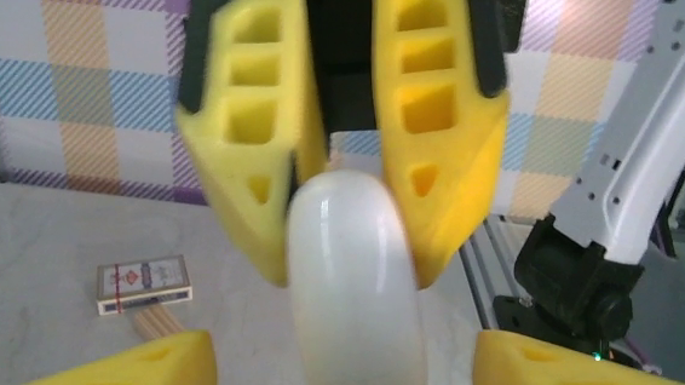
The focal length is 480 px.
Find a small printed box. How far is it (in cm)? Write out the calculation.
Position in the image: (142, 283)
Endpoints: (97, 290), (189, 278)
Span in the image = sqrt((189 - 97)**2 + (290 - 278)**2) = 93 px
Physical span ~ 8.8 cm
Depth = focal length * physical span / span in the image = 480 * 8.8 / 93 = 45.4 cm
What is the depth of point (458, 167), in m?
0.09
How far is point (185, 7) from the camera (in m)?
0.65
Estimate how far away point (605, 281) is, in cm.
36.3
